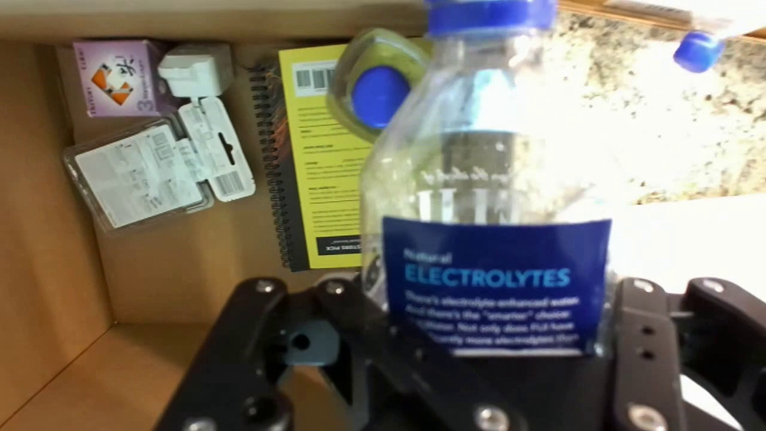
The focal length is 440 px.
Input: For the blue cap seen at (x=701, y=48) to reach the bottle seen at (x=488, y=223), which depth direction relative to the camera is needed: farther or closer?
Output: closer
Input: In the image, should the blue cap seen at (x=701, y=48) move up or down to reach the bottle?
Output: down
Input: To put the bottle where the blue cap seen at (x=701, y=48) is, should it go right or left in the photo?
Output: right
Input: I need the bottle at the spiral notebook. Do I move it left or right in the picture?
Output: left
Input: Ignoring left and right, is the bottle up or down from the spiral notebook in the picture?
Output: down
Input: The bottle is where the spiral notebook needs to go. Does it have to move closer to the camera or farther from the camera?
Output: closer
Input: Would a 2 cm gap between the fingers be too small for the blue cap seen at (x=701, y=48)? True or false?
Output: true
